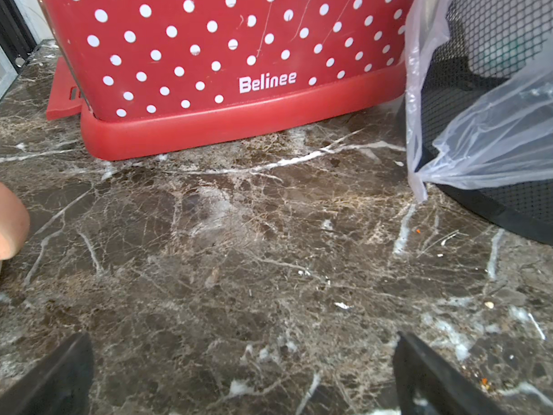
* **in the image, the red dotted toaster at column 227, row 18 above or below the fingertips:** above
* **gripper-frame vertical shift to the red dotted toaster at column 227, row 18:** up 8.6 cm
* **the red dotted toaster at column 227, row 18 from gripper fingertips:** 16.2 cm
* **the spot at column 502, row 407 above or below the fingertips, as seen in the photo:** below
